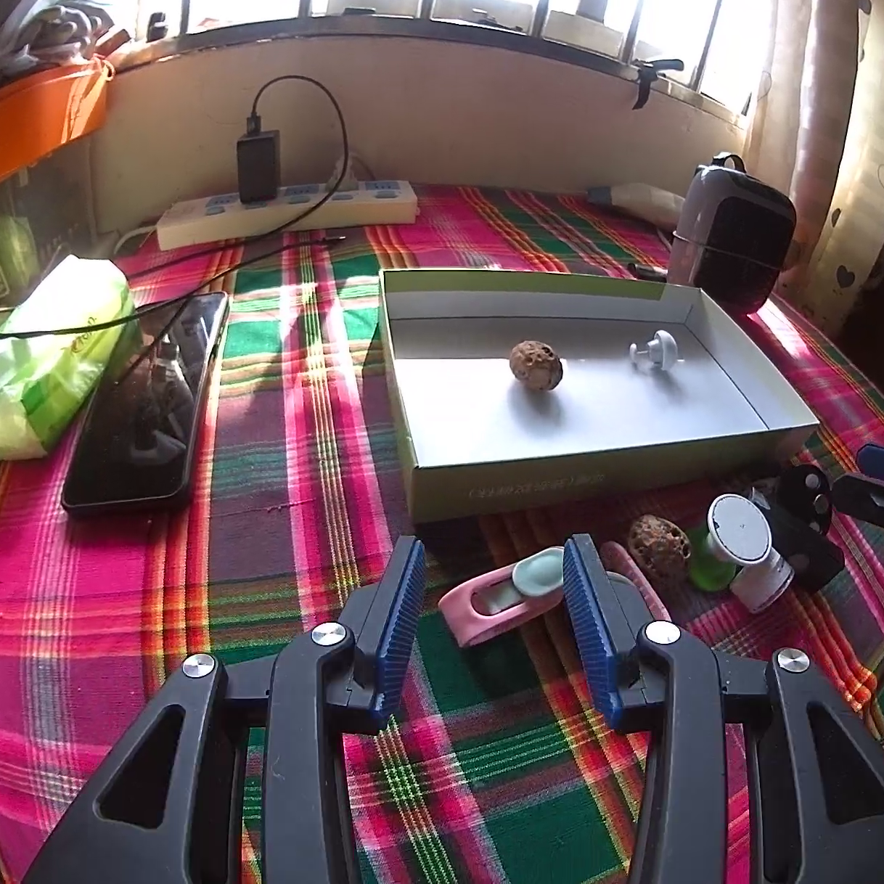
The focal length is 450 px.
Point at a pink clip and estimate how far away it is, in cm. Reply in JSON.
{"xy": [493, 599], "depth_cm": 14.2}
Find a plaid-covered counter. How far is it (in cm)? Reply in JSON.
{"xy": [288, 449], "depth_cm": 18.9}
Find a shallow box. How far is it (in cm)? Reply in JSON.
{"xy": [596, 480], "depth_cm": 18.4}
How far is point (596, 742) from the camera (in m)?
0.125
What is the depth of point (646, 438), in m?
0.233
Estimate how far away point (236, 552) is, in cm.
15.0
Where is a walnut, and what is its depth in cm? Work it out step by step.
Location: (536, 366)
Endpoints: (516, 345), (557, 386)
Size in the image = sqrt((557 - 516)^2 + (386 - 345)^2) = 58 px
Actual size: about 3.0 cm
Depth = focal length * actual size / size in the image = 450 * 3.0 / 58 = 23.3 cm
